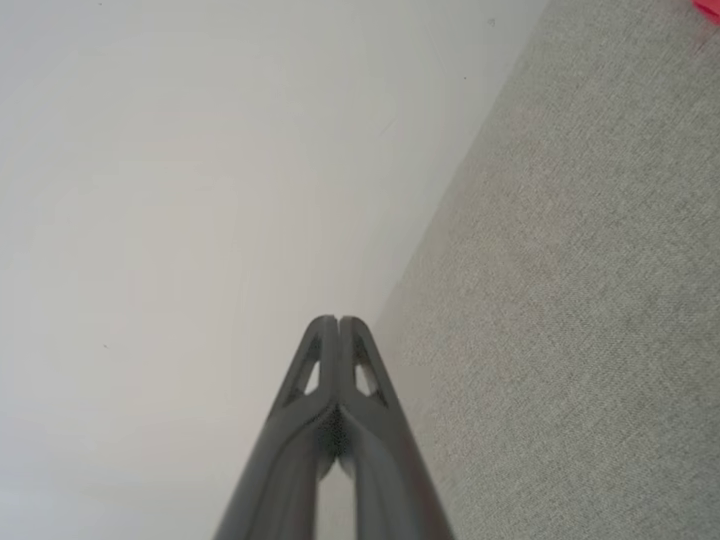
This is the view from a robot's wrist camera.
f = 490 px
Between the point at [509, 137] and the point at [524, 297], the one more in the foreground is the point at [524, 297].
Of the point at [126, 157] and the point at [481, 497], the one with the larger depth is the point at [126, 157].
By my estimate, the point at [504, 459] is 24.6 cm from the camera.
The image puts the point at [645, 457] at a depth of 17.7 cm.
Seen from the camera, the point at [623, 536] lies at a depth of 17.8 cm.
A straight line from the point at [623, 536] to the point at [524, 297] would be 11.2 cm long.
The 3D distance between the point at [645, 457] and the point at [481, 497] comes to 10.2 cm.
